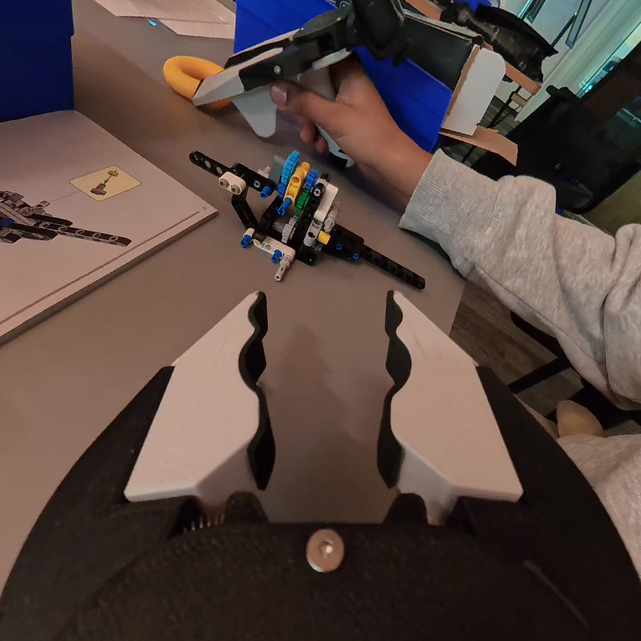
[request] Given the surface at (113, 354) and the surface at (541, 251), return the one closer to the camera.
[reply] surface at (113, 354)
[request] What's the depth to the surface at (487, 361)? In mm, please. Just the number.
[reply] 1442
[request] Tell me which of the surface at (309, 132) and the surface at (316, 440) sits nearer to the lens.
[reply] surface at (316, 440)
